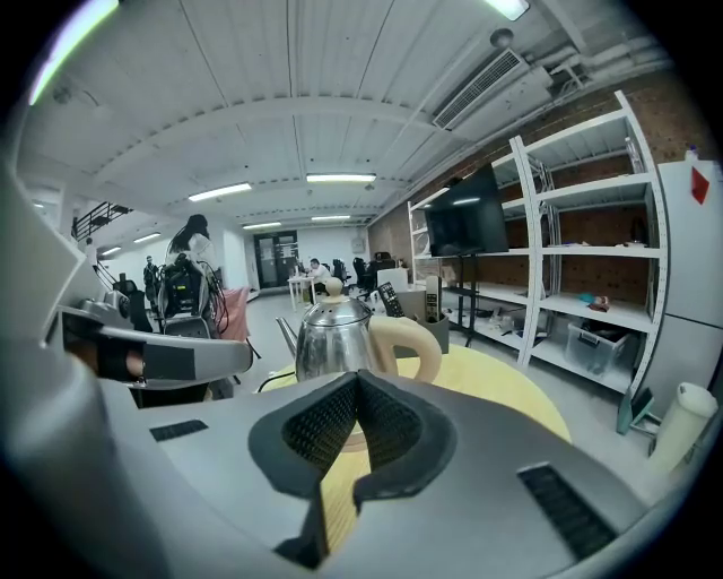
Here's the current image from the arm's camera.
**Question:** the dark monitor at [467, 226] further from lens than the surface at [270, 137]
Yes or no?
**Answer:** No

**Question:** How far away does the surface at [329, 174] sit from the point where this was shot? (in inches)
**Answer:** About 98.3 inches

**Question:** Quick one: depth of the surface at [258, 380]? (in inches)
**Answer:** About 58.6 inches

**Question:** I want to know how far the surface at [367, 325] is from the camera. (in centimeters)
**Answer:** About 20.5 centimeters

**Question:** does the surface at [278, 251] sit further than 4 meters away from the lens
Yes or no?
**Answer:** Yes

